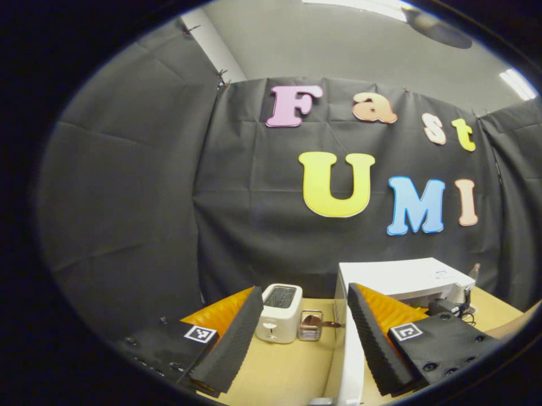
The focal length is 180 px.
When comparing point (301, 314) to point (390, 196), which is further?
point (390, 196)

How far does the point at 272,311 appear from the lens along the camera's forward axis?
1.444 ft

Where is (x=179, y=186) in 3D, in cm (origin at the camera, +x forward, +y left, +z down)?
(74.4, 41.7, -8.2)

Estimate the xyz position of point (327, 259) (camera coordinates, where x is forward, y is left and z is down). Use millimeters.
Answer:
(734, -242, 287)

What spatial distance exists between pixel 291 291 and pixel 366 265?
30.3 centimetres

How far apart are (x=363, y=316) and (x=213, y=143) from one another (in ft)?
3.16

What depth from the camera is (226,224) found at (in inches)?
32.35

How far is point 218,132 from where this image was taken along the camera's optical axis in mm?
869

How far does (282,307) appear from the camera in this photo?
0.46 m

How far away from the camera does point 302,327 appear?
444mm

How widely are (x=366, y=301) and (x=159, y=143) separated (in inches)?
32.73

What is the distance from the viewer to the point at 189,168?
2.604 ft

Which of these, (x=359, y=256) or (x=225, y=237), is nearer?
(x=359, y=256)

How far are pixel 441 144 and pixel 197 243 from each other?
1.51 metres

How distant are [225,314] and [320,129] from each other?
3.007ft

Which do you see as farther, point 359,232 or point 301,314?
point 359,232

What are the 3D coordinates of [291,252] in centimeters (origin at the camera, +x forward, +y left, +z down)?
(76.3, -8.3, 24.6)

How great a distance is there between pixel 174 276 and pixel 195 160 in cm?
62.4

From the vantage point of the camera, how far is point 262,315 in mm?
421

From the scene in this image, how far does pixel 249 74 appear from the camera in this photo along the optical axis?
182.1 cm

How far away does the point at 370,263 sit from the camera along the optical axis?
1.903 ft
